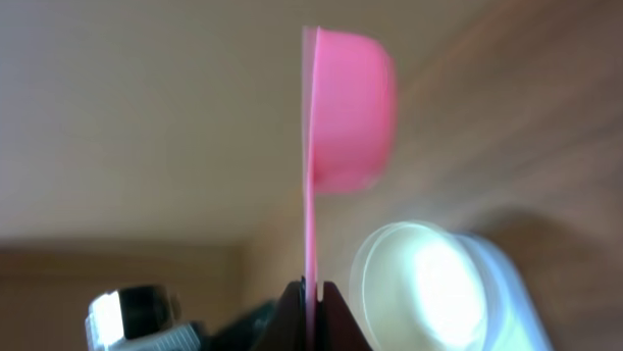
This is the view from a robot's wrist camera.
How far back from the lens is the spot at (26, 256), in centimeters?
81.4 centimeters.
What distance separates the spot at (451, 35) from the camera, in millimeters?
489 millimeters.
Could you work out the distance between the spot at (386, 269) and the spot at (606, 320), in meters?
0.222 meters.
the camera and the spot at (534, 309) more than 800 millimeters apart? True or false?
False.
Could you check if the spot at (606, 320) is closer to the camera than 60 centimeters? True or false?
True.
